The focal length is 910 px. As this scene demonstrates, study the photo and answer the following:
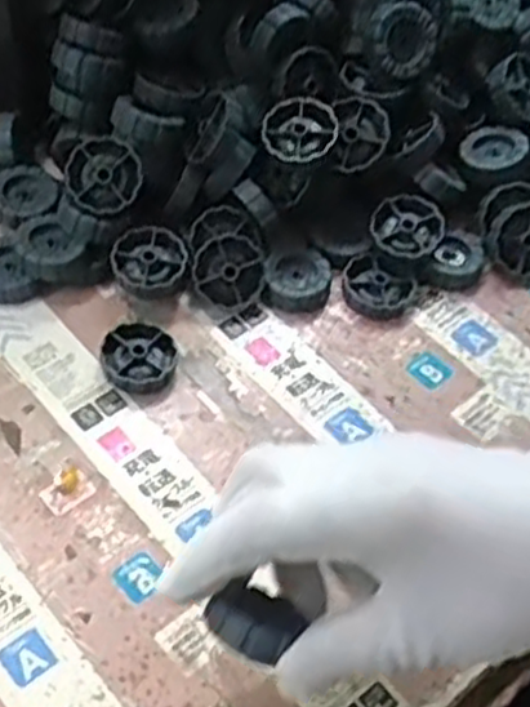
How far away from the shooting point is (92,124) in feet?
1.650

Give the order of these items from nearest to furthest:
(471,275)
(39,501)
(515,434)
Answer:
(39,501)
(515,434)
(471,275)

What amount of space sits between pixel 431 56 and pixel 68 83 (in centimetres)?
19.6

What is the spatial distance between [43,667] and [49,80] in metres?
0.316

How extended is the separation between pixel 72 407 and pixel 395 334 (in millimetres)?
175

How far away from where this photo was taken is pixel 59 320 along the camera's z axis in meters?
0.481

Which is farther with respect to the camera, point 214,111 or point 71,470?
point 214,111

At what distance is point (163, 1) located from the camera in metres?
0.509

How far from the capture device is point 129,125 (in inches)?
19.22

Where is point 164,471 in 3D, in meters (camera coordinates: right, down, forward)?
(-0.048, 0.057, 0.433)

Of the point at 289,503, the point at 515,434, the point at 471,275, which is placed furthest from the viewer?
the point at 471,275

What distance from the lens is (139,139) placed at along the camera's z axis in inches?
19.30

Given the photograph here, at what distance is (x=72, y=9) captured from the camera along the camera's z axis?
485mm

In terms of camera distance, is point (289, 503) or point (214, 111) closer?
point (289, 503)

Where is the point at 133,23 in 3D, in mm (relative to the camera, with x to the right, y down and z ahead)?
(-71, -177, 499)

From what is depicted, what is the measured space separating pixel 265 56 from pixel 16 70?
0.139m

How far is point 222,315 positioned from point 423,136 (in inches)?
5.78

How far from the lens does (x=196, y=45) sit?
0.521 meters

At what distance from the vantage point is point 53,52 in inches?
19.48

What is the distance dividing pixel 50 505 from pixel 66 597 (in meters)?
0.047

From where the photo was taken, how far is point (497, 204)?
51.7 centimetres

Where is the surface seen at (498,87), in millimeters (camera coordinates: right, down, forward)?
(128, -147, 523)
